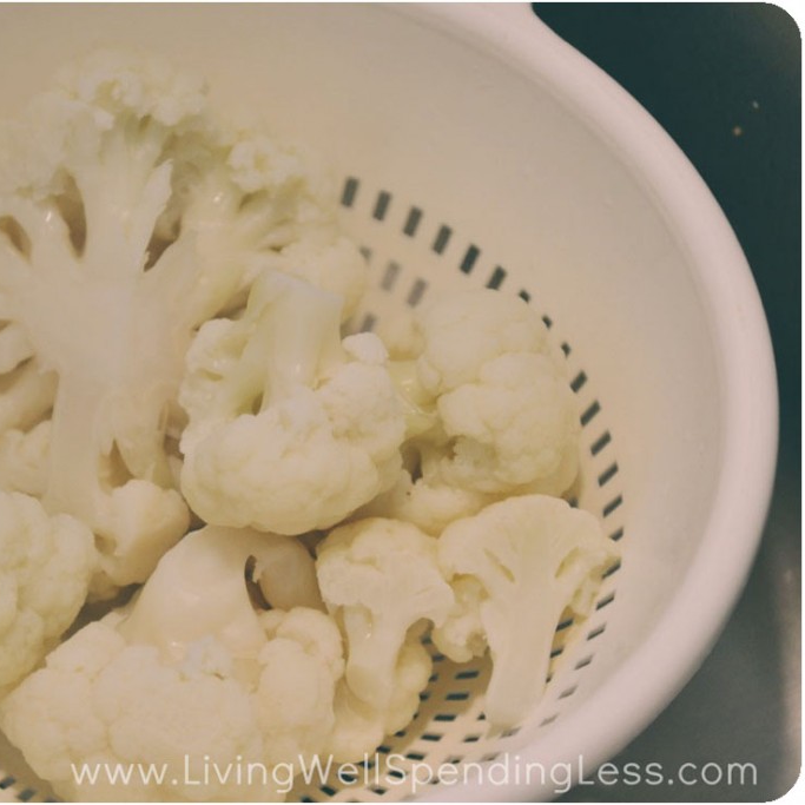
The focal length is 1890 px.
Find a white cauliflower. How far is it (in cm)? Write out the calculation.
Position in the image: (101, 289)
Opposite edges: (18, 481), (192, 79)
Size in pixels = sqrt((192 - 18)^2 + (481 - 79)^2) = 438 px
True size: about 11.1 cm
Distance = focal length * true size / size in pixels = 1890 * 11.1 / 438 = 47.9 cm
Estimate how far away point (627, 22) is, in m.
0.517
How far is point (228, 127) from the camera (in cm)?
48.8
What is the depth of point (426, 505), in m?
0.470
